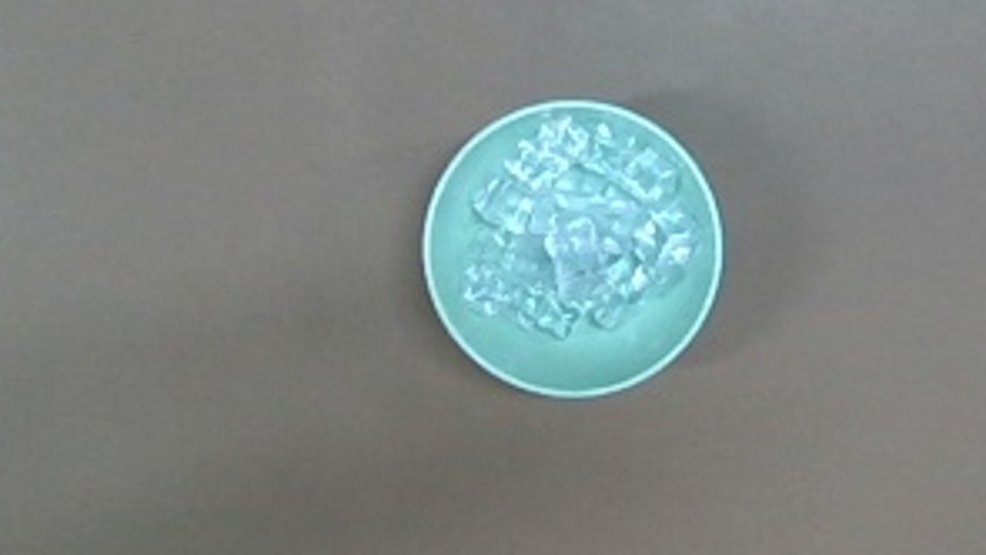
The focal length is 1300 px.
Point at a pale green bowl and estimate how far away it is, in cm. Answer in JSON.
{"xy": [593, 362], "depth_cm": 60.3}
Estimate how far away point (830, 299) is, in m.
0.632
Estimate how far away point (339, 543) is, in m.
0.638
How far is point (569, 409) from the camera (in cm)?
63.4
